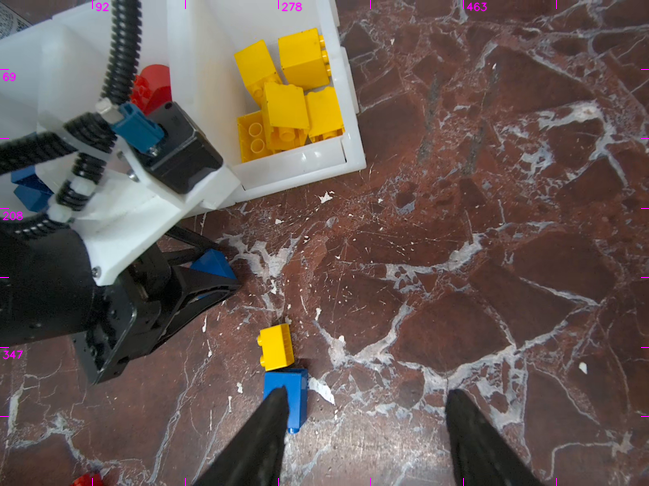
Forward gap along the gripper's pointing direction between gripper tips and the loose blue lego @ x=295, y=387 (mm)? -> 86
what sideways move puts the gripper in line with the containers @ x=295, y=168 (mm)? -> left by 54
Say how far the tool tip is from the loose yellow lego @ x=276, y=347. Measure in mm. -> 152
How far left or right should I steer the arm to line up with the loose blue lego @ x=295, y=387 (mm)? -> left by 52
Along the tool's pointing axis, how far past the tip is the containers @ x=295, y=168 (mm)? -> 168
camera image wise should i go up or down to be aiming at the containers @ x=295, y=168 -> up
